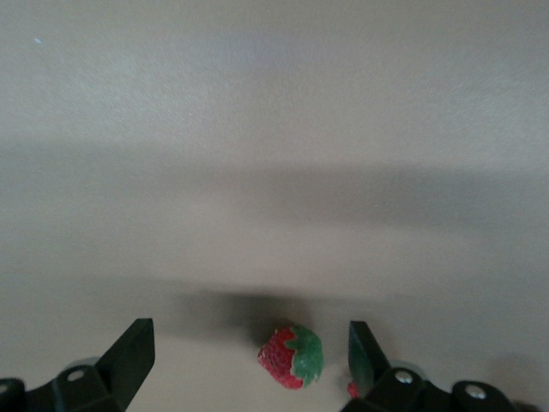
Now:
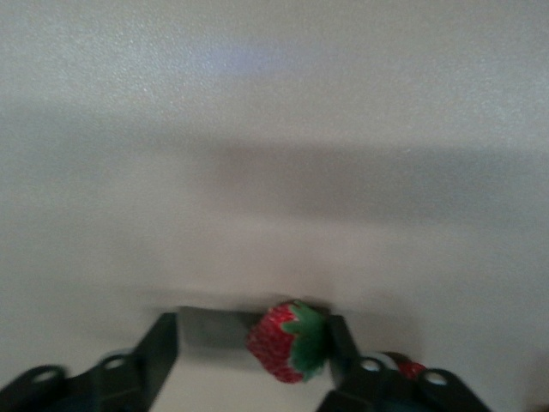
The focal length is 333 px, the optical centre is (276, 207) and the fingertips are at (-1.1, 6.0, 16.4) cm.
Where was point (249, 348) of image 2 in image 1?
[259, 361]
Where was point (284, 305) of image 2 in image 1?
[287, 326]
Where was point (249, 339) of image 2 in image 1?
[260, 355]
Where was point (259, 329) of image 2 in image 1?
[267, 347]
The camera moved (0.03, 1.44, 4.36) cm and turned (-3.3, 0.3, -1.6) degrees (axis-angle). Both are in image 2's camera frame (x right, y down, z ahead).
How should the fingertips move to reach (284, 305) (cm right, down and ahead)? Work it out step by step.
Match in image 1: (287, 326)
Lens distortion: small
Corrected for the turn = (287, 326) rotated by (3.3, -0.3, 1.6) degrees = (282, 305)
Shift in x = 282 − 284 = -2 px, too small to triangulate
Depth by eye ≈ 14.7 cm
Right of the camera = (x − centre x) × depth / focal length = (284 − 276) × 14.7 / 333 = 0.4 cm
Down from the camera = (y − centre y) × depth / focal length = (305 − 207) × 14.7 / 333 = 4.3 cm
Offset = (right, down, depth) − fingertips = (0.4, 4.3, 14.7) − (-1.1, 6.0, 16.4) = (1.5, -1.7, -1.7) cm
Is that point where the fingertips would close? no
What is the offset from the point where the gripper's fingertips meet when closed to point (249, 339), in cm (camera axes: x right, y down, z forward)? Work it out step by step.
Match in image 1: (260, 355)
Lens distortion: small
Corrected for the turn = (260, 355) rotated by (3.3, -0.3, 1.6) degrees = (255, 332)
Shift in y = 332 − 339 = -7 px, too small to triangulate
Depth by eye ≈ 14.9 cm
Right of the camera = (x − centre x) × depth / focal length = (249 − 276) × 14.9 / 333 = -1.2 cm
Down from the camera = (y − centre y) × depth / focal length = (339 − 207) × 14.9 / 333 = 5.9 cm
Offset = (right, down, depth) − fingertips = (-1.2, 5.9, 14.9) − (-1.1, 6.0, 16.4) = (-0.1, -0.1, -1.5) cm
Is that point where the fingertips would close? yes
